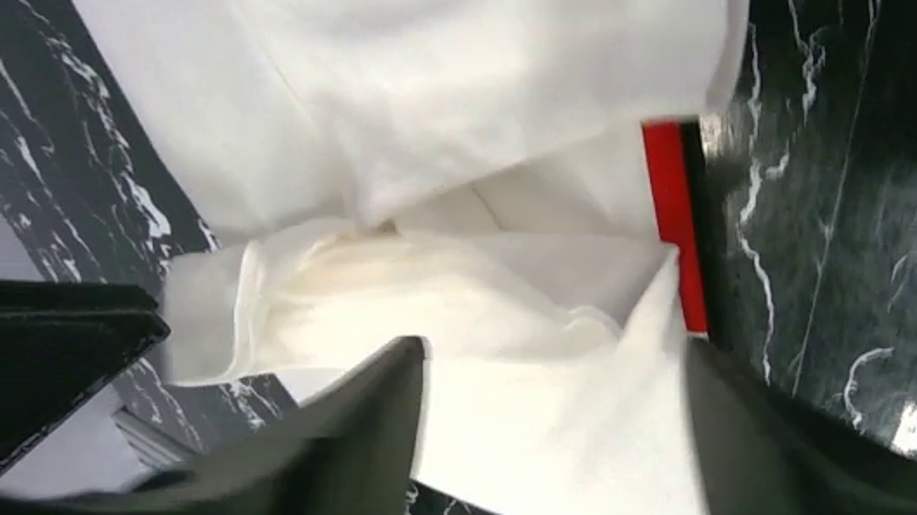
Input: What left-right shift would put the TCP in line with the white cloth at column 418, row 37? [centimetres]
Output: The side-to-side move that centers the gripper on the white cloth at column 418, row 37 is 3.8 cm left.
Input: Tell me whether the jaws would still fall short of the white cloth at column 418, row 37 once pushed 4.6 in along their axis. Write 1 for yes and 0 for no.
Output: 0
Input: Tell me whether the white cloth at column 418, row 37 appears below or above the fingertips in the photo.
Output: The white cloth at column 418, row 37 appears above the fingertips in the photo.
